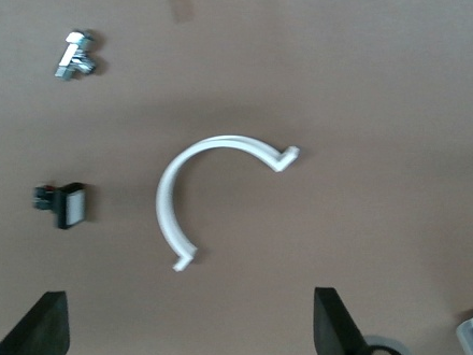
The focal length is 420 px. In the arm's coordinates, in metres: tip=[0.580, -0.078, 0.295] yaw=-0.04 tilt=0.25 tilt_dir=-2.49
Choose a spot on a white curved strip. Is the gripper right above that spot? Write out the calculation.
White curved strip: at (276, 159)
Going straight down, the gripper lands at: (263, 130)
Offset right in the image ≈ 0.016 m
Offset up in the image ≈ -0.027 m
Image right, in the arm's axes = (cos(yaw), sin(yaw)) = (cos(-0.04), sin(-0.04)) = (0.999, -0.040)
Image up, in the arm's axes = (-sin(yaw), cos(yaw)) = (0.040, 0.999)
Move = offset right × image right + offset up × image up = 0.016 × (0.999, -0.040) + (-0.027) × (0.040, 0.999) = (0.015, -0.028) m
New position = tip + move = (0.580, -0.078) + (0.015, -0.028) = (0.595, -0.106) m
Distance to move = √(0.015² + (-0.028)²) = 0.032 m
Lined up (within 0.02 m)? 0.032 ≥ 0.02, so no
